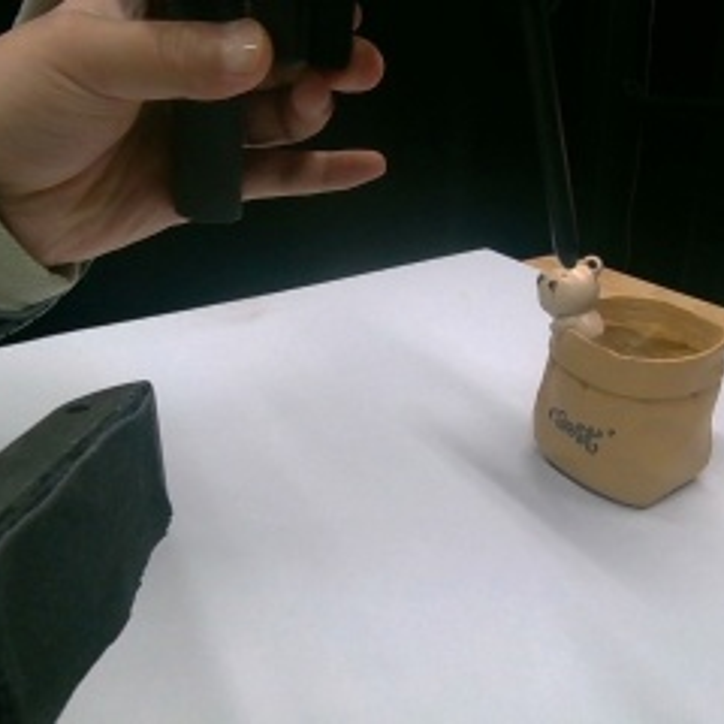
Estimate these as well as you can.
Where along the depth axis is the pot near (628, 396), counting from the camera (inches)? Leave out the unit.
11.0

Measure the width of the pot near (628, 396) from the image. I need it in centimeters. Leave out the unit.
7.6

